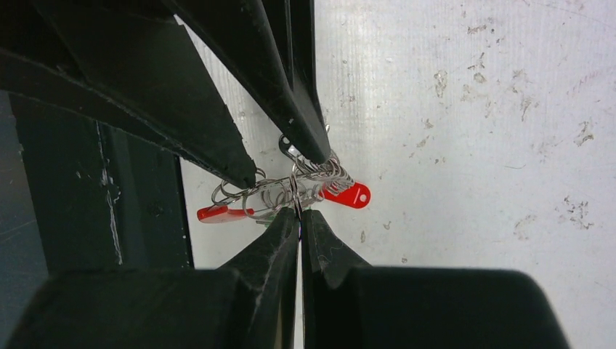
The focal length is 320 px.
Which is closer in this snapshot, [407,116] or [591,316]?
[407,116]

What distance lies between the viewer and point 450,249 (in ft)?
0.940

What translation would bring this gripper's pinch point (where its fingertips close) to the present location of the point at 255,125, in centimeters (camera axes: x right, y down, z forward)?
(-4.0, -5.9, 11.8)

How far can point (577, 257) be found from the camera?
287 mm

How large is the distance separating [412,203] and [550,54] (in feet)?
0.542

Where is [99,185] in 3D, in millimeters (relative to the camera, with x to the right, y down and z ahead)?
(-182, 10, 276)

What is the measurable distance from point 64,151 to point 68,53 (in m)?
0.249

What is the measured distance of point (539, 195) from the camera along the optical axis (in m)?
0.277

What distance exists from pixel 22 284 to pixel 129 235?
0.384ft

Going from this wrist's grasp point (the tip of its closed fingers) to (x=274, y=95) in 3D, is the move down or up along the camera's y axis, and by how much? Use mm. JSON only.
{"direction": "up", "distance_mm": 42}

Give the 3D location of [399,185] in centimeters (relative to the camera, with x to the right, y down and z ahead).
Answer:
(8.2, 1.0, 27.6)

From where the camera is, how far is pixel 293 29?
0.384 ft

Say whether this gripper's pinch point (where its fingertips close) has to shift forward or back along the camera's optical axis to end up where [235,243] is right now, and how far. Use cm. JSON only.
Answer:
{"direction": "forward", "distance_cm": 13.8}

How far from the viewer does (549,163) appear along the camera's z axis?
0.893 feet

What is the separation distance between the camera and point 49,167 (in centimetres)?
27.3

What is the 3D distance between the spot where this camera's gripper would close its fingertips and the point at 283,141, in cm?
13.1

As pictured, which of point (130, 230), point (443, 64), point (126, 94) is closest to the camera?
point (126, 94)

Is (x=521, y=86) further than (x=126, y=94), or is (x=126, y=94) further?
(x=521, y=86)

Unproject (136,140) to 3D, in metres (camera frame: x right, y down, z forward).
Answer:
(-0.146, -0.029, 0.270)

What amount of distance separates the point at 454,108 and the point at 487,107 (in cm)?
2.8

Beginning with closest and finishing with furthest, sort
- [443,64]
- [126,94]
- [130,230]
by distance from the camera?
1. [126,94]
2. [443,64]
3. [130,230]

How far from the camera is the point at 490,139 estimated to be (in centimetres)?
26.9

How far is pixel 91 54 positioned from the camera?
0.076 meters

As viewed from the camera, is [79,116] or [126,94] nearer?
[126,94]

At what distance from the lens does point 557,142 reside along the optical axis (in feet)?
0.882

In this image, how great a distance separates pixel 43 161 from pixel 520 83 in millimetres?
413

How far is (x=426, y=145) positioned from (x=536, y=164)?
0.327 ft
